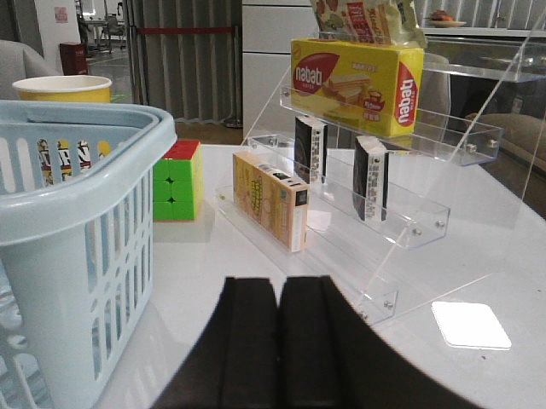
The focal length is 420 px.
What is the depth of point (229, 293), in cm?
10.5
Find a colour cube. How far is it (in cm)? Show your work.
Pixel: (177, 181)
Opposite edges: (178, 141), (178, 221)
Size in pixels = 221 - 141 = 80 px
True size: about 11.6 cm
Distance = focal length * true size / size in pixels = 420 * 11.6 / 80 = 60.9 cm
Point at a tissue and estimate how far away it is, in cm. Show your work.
Pixel: (371, 179)
Opposite edges: (369, 219), (372, 137)
Size in pixels = sqrt((372 - 369)^2 + (219 - 137)^2) = 82 px
True size: about 8.4 cm
Distance = focal length * true size / size in pixels = 420 * 8.4 / 82 = 43.0 cm
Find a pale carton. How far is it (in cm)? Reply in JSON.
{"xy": [271, 200], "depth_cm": 51.6}
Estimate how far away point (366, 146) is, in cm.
41.3
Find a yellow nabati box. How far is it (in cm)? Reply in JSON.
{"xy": [354, 81], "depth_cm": 48.2}
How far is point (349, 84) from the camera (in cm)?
49.0
